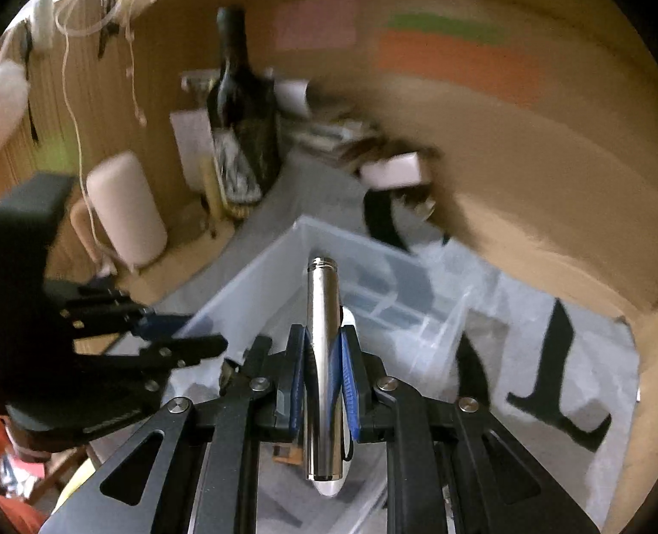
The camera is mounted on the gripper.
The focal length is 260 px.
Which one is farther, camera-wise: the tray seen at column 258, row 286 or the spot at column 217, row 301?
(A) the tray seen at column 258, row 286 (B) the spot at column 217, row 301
A
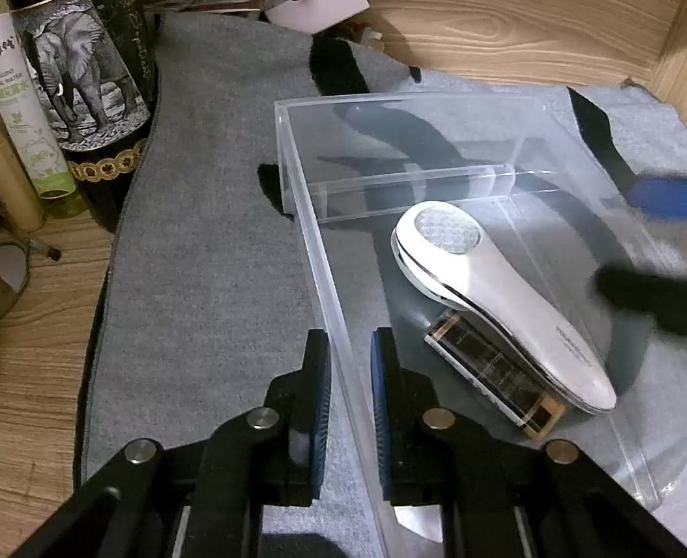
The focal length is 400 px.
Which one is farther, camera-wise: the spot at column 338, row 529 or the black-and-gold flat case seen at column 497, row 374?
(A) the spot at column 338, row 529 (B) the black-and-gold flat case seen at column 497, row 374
B
